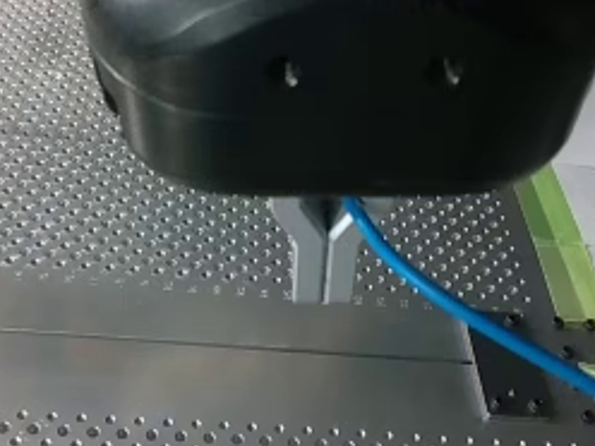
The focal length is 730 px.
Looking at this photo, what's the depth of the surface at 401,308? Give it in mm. The surface at 401,308 sits about 617 millimeters away.
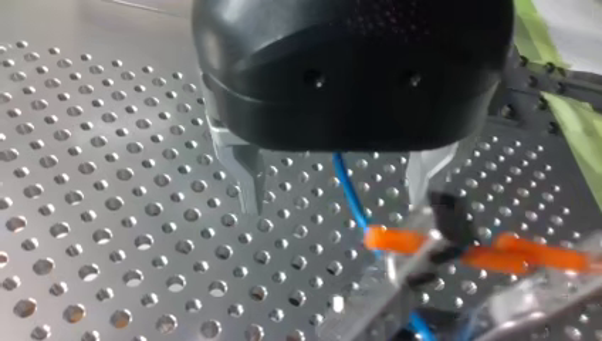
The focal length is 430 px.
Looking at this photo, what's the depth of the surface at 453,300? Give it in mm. The surface at 453,300 sits about 241 millimeters away.
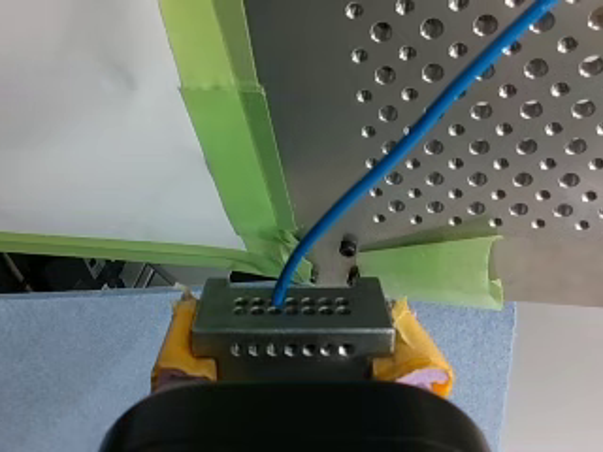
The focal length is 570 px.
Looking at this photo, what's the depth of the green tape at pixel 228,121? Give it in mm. The green tape at pixel 228,121 sits about 292 millimeters away.
